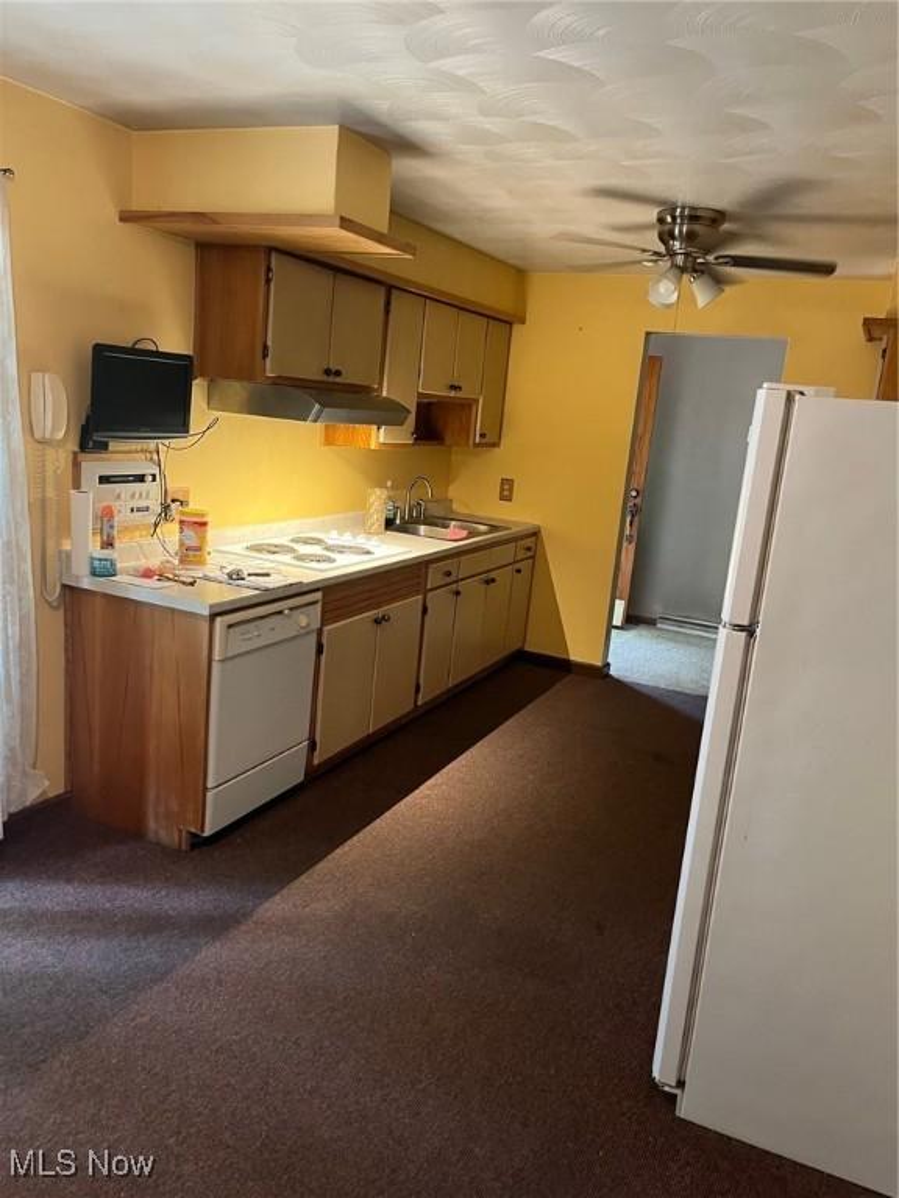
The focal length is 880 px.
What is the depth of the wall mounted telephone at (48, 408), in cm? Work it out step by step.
Edge pixels: (47, 372), (47, 443)
Physical span across the line of sight ≈ 23.4 cm
Apparent span = 443 − 372 = 71 px
Depth = focal length × physical span ÷ apparent span = 880 × 23.4 ÷ 71 = 290.0 cm
